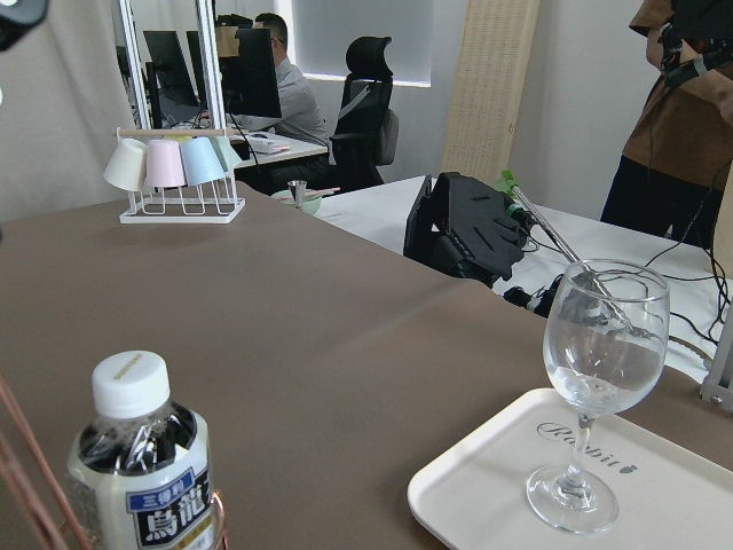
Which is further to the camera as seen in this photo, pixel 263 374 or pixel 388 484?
pixel 263 374

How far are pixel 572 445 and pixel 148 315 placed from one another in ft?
1.799

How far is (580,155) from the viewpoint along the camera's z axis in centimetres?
257.9

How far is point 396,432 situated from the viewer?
503mm

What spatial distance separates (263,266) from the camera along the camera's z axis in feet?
2.845

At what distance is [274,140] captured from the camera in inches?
89.57

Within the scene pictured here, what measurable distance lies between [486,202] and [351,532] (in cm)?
70.7

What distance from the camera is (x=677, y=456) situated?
45.7 cm

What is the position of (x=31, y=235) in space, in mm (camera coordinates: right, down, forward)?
(-647, -73, 1017)

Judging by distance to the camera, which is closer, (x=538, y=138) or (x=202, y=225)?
(x=202, y=225)

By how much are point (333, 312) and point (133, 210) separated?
0.627m

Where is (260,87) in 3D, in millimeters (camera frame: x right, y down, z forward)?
(-408, -705, 2013)

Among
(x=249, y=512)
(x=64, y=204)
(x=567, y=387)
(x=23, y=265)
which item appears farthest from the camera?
(x=64, y=204)

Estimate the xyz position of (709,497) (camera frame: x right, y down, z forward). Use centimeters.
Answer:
(27.4, 18.0, 42.3)

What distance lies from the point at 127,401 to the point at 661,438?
45.6 centimetres

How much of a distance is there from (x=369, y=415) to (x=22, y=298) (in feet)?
1.877

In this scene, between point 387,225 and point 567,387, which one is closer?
point 567,387

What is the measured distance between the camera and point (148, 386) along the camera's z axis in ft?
0.652

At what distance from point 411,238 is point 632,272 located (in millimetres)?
568

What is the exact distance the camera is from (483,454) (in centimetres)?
47.2

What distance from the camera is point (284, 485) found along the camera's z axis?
1.462ft

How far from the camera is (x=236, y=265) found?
874mm

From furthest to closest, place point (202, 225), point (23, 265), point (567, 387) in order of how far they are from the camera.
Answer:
point (202, 225) > point (23, 265) > point (567, 387)
